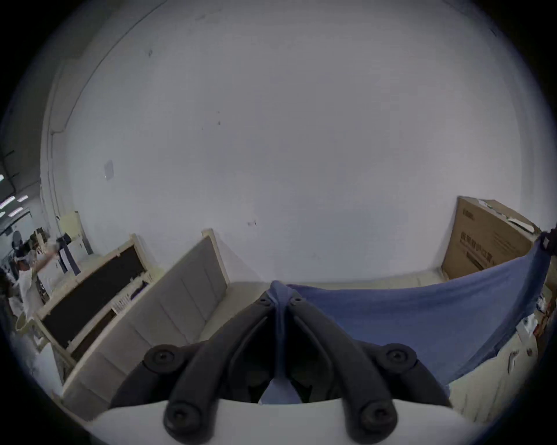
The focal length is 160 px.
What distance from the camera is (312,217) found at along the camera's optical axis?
79.7cm

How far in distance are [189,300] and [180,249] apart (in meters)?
0.528

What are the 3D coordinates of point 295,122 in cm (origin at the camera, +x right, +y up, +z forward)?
(7.3, 44.9, 64.2)

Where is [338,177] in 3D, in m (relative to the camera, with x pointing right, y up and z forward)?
(0.273, 0.210, 0.705)

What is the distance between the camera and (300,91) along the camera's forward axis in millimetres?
578

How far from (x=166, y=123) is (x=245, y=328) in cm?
112.5

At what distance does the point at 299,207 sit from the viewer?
79.0 centimetres

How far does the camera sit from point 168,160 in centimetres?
80.5

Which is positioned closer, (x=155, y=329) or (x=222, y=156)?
(x=155, y=329)

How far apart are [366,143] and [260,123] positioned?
0.492m

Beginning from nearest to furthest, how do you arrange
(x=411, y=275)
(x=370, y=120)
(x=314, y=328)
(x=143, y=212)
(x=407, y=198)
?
(x=314, y=328) → (x=370, y=120) → (x=407, y=198) → (x=411, y=275) → (x=143, y=212)

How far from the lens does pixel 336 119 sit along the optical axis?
604 millimetres

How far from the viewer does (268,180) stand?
2.513 ft

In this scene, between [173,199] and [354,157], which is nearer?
[354,157]

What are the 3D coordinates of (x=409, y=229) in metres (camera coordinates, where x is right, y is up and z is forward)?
(0.717, -0.031, 0.724)

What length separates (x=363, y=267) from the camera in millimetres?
852

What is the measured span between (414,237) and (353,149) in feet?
2.004

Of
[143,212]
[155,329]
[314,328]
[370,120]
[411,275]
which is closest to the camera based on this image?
[314,328]

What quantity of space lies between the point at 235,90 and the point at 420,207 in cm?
111.7

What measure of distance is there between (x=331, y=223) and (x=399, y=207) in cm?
37.8

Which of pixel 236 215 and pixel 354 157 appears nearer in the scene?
pixel 354 157

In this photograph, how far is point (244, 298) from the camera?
2.857ft

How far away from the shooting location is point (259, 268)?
97.0cm
